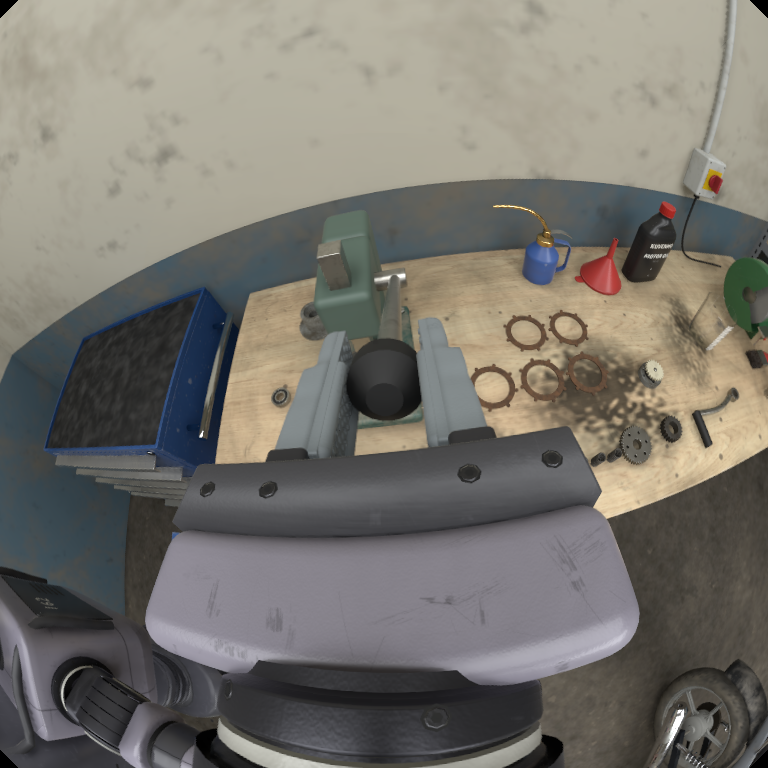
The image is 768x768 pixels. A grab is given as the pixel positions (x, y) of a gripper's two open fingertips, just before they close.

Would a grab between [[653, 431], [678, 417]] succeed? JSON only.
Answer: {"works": true}

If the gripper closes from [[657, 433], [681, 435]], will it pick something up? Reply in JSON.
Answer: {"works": true}

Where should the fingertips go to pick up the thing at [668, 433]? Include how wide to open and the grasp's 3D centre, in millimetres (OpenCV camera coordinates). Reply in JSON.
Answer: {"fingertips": [[660, 414], [677, 447]], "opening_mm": 75, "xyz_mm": [544, 89, 433]}

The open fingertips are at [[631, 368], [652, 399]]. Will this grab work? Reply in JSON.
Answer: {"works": false, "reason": "slips"}

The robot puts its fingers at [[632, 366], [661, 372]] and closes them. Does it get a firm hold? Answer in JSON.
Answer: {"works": true}

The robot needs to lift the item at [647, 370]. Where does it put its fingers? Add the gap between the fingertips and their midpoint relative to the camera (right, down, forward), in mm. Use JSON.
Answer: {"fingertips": [[637, 362], [660, 389]], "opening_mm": 76, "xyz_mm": [534, -16, 489]}

